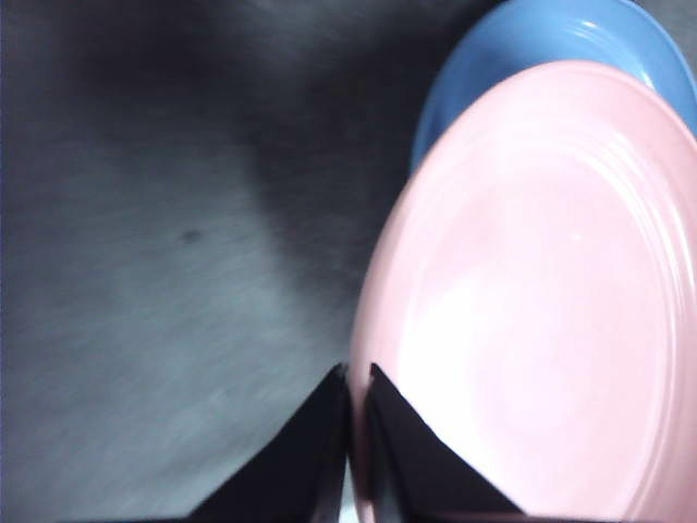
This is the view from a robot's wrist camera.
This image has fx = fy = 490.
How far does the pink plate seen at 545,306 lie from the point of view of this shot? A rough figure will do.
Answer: 7 in.
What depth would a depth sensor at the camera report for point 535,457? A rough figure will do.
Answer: 7 in.
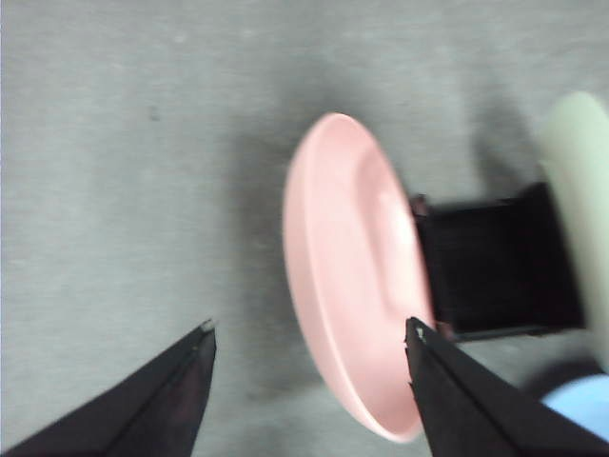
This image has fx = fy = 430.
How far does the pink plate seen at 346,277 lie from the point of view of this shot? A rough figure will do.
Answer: 12 in.
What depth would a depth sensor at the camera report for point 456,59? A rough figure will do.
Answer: 17 in.
